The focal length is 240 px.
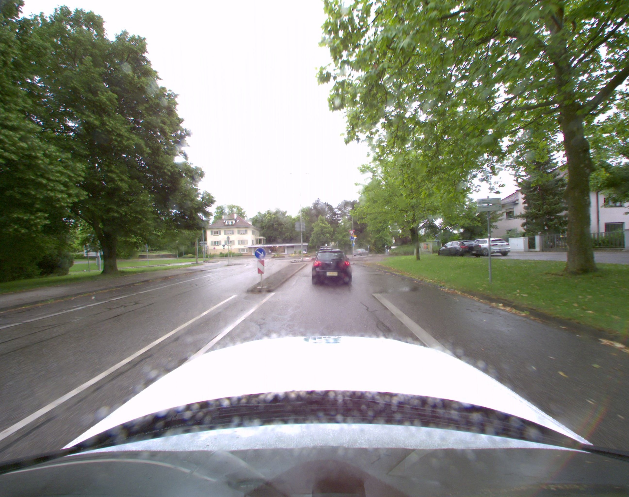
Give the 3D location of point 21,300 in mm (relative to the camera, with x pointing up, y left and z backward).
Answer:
(-1976, 11250, -8903)

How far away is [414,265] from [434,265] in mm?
1203

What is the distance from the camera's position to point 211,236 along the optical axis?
2853 inches

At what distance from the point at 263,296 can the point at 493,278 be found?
842 cm

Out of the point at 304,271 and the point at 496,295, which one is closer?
the point at 496,295

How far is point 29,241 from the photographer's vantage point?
15.0m

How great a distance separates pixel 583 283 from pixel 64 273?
37593 mm

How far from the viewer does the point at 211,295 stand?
27.4ft

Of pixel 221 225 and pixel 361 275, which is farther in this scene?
pixel 221 225

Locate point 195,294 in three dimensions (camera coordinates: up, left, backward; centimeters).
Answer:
(-172, 450, -861)

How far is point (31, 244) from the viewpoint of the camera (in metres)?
18.4

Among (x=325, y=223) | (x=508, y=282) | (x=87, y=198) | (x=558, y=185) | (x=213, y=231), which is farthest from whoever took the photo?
(x=213, y=231)

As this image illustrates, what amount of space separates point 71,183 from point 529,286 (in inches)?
733

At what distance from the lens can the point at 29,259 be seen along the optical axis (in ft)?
59.2

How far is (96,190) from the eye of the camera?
15.1m

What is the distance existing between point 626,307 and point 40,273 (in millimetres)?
35799

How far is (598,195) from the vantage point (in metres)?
24.2

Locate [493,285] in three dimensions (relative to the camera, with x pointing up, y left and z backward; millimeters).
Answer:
(-1208, -5531, -7435)

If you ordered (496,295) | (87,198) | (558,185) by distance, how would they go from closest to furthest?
(496,295)
(87,198)
(558,185)

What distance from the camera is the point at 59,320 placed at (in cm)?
583

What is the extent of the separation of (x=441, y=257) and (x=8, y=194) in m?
24.2

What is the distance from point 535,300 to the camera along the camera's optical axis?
5766 millimetres

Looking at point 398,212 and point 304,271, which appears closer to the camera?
point 304,271
